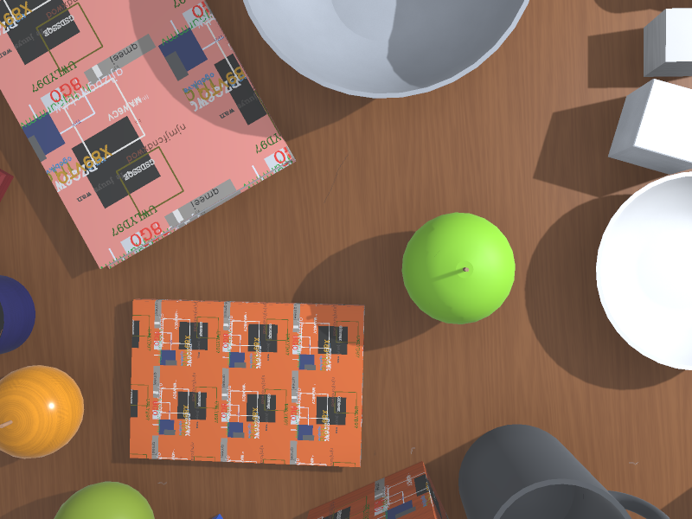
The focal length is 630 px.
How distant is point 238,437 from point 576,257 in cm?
27.8

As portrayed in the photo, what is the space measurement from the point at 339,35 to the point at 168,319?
0.795 ft

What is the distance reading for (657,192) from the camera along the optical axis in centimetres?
43.0

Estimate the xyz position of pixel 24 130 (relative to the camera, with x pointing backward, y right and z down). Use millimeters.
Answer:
(-459, -235, -95)

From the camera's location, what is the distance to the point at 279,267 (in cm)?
46.7

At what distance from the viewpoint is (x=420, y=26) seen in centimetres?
45.6

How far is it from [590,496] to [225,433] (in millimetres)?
256

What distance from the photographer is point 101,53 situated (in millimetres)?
456

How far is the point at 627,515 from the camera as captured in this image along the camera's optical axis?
13.55 inches

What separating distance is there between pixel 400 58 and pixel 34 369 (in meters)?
0.340

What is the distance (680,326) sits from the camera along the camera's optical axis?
1.461 feet

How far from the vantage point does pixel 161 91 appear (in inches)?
17.87

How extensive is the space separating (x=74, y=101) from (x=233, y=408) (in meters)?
0.252

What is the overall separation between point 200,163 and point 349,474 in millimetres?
252

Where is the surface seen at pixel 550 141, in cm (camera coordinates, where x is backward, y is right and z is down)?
(-45.6, 14.8, -8.6)

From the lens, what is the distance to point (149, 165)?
45.5 centimetres

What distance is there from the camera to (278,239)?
467 millimetres

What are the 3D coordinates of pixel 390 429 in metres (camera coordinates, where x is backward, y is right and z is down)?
(-0.463, 0.033, 0.125)

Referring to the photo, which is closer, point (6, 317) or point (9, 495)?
point (6, 317)
